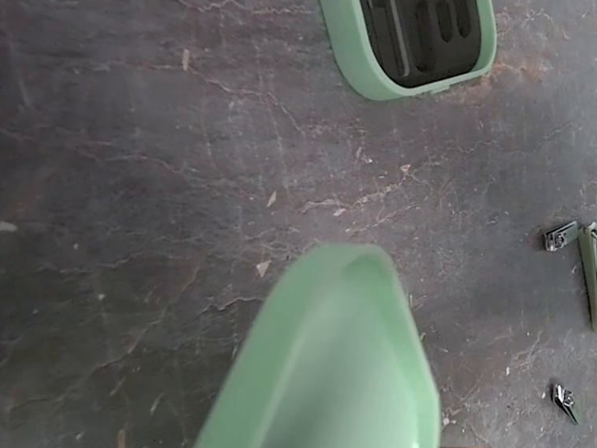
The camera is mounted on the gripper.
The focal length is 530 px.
Less than 9.2 centimetres from the camera: is that where the spot at 159,367 is? no
By what amount is the spot at 559,152 deeper than the spot at 59,297, in centimeters? approximately 18.9 centimetres
What's the range from the camera to the spot at 124,440, in centimeters? approximately 17.9 centimetres
Range to the spot at 500,397, in centimeters? approximately 30.2 centimetres
How far from the camera would you say the spot at 328,172 is, in centimeters? approximately 22.8 centimetres
Depth to the spot at 71,143, please. In centimeters, please. approximately 17.4 centimetres
